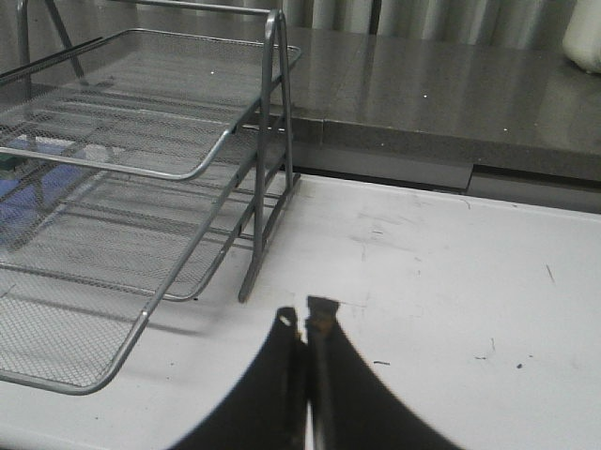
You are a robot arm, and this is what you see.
Which is farther away in this picture, the spot at pixel column 457, row 344 or the spot at pixel column 134, row 172? Answer in JSON.
Answer: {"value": "spot at pixel column 457, row 344"}
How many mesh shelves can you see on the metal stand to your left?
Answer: I can see three mesh shelves.
For this image, determine the depth of the spot at pixel column 420, row 264. I need it in m. Answer in JSON.
Answer: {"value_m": 0.557}
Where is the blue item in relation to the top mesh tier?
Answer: The blue item is underneath the top mesh tier, at the left edge of my view.
How far is the spot at pixel column 525, row 436 from me, looking through this camera? I need it in m. Answer in JSON.
Answer: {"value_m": 0.378}
Which is nearer to the camera, would you say: the spot at pixel column 528, row 42 or the rack at column 192, row 171? Answer in JSON.
Answer: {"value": "rack at column 192, row 171"}
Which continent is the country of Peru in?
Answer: Peru is in South America.
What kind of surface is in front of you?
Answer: It is a flat white surface with a few dark marks and scuffs on it.
